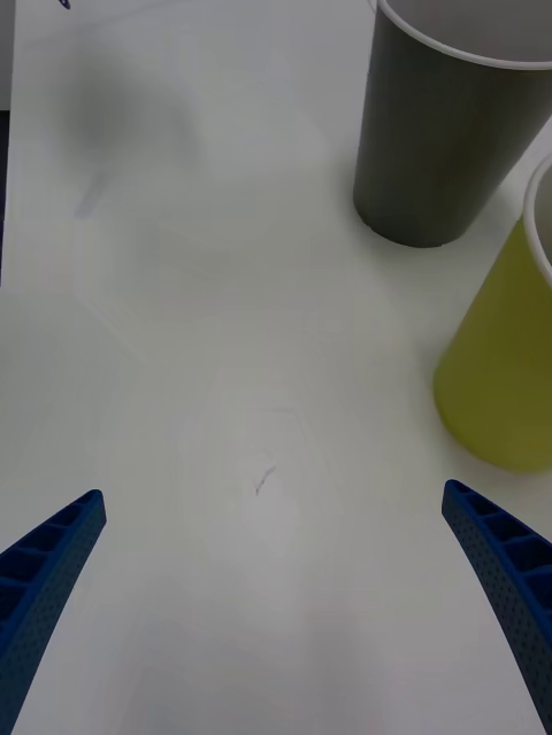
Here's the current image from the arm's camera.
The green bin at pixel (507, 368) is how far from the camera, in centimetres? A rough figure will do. 32 cm.
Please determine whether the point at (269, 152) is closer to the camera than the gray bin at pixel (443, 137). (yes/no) No.
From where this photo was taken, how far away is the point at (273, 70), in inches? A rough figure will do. 27 in.
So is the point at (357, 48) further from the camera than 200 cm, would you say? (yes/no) No.
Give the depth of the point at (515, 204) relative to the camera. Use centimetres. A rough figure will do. 59 cm.
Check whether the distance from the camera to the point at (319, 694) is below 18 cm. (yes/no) No.
